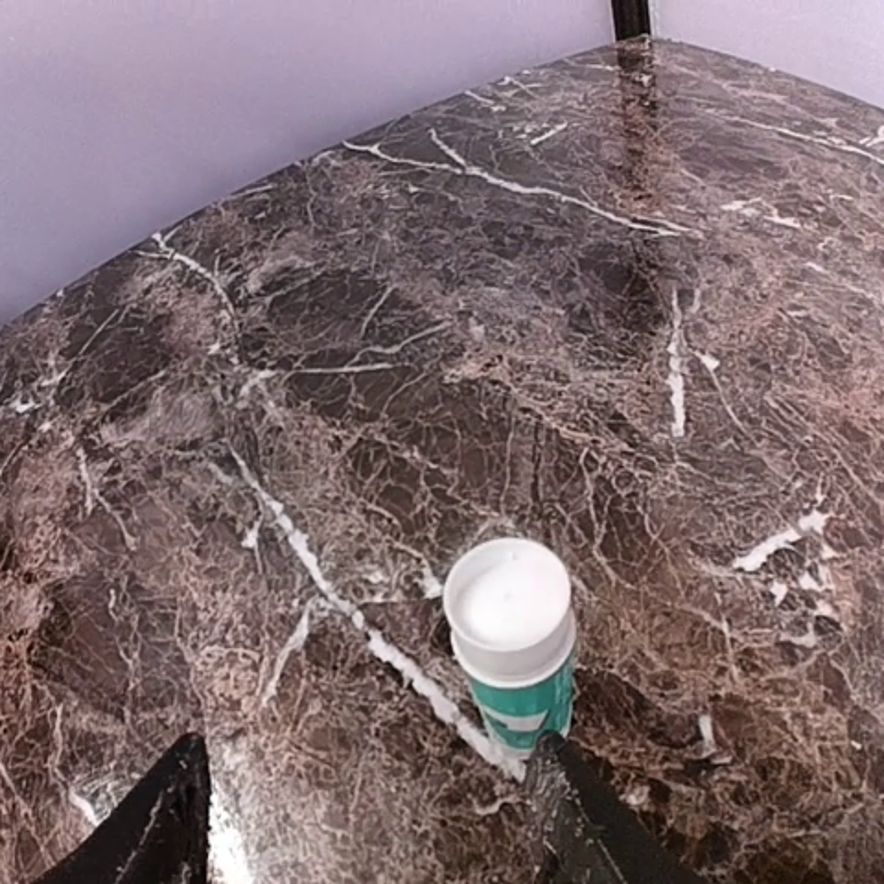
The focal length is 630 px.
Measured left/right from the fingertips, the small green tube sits 24 millimetres to the right.
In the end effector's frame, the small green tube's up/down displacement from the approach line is 15 millimetres up.
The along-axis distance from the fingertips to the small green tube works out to 12 millimetres.
